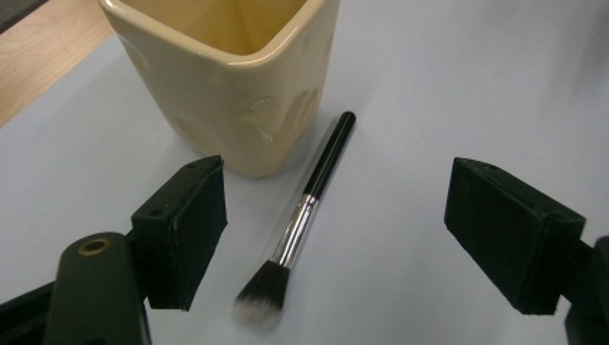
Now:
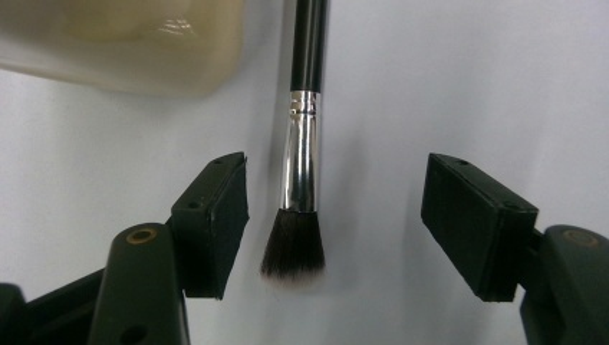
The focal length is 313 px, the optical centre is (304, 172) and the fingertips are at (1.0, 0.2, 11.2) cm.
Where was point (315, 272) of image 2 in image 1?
[276, 310]
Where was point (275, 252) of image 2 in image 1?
[252, 284]
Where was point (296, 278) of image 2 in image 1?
[260, 306]
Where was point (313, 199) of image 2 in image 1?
[292, 260]
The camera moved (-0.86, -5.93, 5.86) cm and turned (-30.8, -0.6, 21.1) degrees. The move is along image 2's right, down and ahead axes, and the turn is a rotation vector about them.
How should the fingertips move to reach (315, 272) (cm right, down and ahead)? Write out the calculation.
Same point in image 1: (276, 310)
Lens distortion: small
With the camera's turn undone = (276, 310) rotated by (30.8, 0.6, -21.1) degrees = (299, 137)
Parallax in y = 137 - 272 = -135 px
Pixels from centre = 137 - 172 = -35 px
Depth = (focal length × move down - pixels from centre × move ahead) / parallax = (313 × (-5.93) - (-35) × 5.86) / (-135) = (-1856.09 - (-205.1)) / (-135) = -1650.99 / (-135) = 12.2 cm
Right of the camera = (x - centre x) × depth / focal length = (315 - 304) × 12.2 / 313 = 0.4 cm
Down from the camera = (y - centre y) × depth / focal length = (272 - 172) × 12.2 / 313 = 3.9 cm
Offset = (right, down, depth) - fingertips = (0.4, 3.9, 12.2) - (1.0, 0.2, 11.2) = (-0.6, 3.7, 1.0) cm
Would closing now pinch that exact spot? no
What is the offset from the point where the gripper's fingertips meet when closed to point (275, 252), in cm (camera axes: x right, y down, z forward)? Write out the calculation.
Same point in image 1: (252, 284)
Lens distortion: small
With the camera's turn undone = (252, 284) rotated by (30.8, 0.6, -21.1) degrees = (269, 124)
Parallax in y = 124 - 252 = -128 px
Pixels from centre = 124 - 172 = -48 px
Depth = (focal length × move down - pixels from centre × move ahead) / parallax = (313 × (-5.93) - (-48) × 5.86) / (-128) = (-1856.09 - (-281.28)) / (-128) = -1574.81 / (-128) = 12.3 cm
Right of the camera = (x - centre x) × depth / focal length = (275 - 304) × 12.3 / 313 = -1.1 cm
Down from the camera = (y - centre y) × depth / focal length = (252 - 172) × 12.3 / 313 = 3.1 cm
Offset = (right, down, depth) - fingertips = (-1.1, 3.1, 12.3) - (1.0, 0.2, 11.2) = (-2.1, 2.9, 1.1) cm
Would closing now pinch that exact spot? no
